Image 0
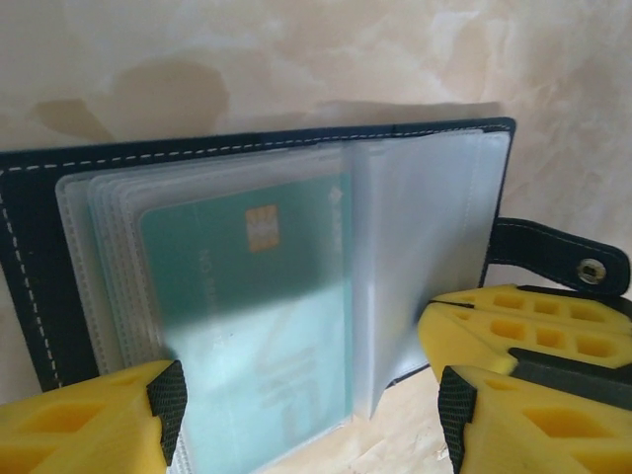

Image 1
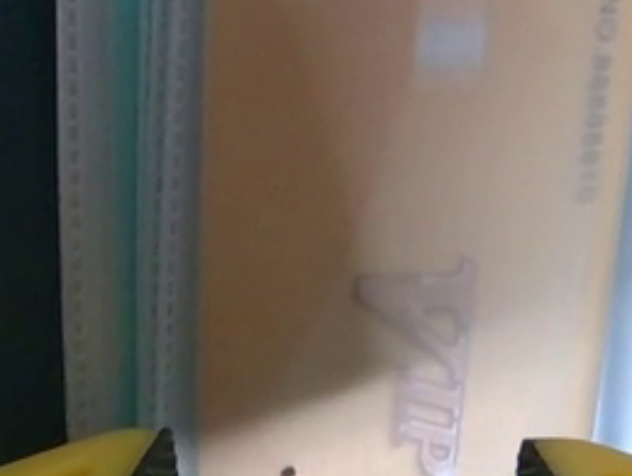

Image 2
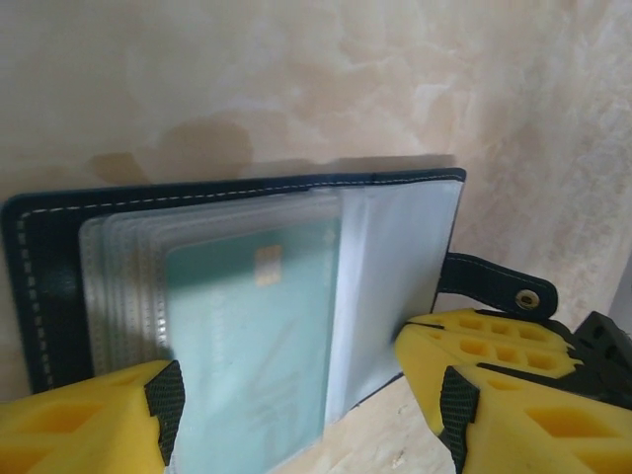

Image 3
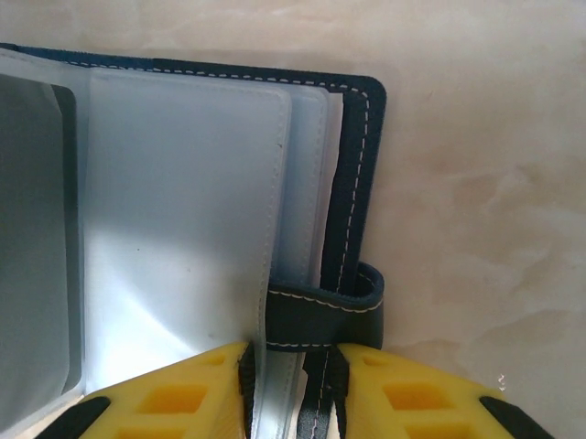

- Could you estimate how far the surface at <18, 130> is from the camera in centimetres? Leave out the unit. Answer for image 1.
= 9.0
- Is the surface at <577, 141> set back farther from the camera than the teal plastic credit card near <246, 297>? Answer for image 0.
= yes
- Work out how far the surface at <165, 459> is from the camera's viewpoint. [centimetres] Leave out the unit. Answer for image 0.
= 8.4
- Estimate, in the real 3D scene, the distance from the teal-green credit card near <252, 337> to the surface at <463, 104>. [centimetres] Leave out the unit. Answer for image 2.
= 12.9
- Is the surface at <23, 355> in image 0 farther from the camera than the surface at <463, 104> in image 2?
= no
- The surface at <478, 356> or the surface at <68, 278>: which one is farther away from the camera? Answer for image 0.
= surface at <478, 356>
